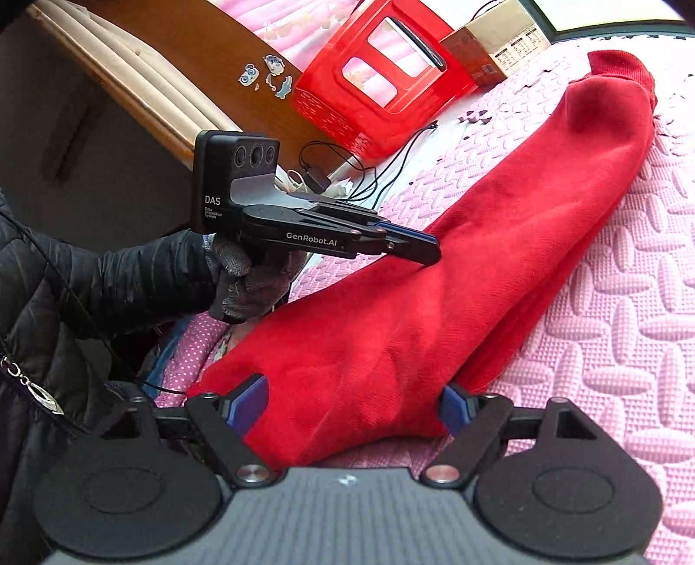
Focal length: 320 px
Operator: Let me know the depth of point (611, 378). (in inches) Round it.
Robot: 4 in.
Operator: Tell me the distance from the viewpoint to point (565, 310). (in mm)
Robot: 143 mm.
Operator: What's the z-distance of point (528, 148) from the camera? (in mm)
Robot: 212 mm.
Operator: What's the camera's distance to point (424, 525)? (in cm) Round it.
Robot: 4 cm.
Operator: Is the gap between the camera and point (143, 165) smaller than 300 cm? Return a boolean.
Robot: True
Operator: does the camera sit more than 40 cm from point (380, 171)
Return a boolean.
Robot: True
